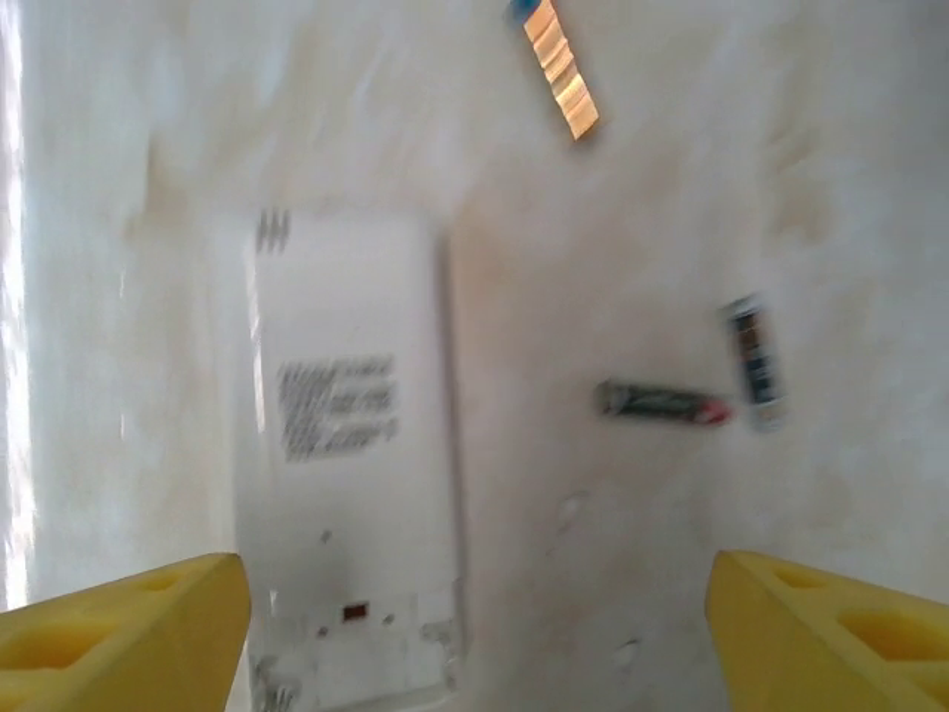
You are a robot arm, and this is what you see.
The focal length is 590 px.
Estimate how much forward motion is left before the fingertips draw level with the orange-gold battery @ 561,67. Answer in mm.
115 mm in the pointing direction.
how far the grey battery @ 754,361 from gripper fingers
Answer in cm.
About 13.5 cm straight-line.
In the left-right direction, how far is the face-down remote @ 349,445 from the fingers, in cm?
Probably 3.0 cm left.
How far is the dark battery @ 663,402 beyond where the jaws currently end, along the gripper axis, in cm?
Around 8.6 cm forward.
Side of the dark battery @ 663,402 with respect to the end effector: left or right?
Going by the photo, right.
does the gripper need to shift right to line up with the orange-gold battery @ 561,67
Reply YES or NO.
YES
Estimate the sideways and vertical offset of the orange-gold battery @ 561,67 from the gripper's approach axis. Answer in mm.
You'd move 24 mm right and 76 mm up.
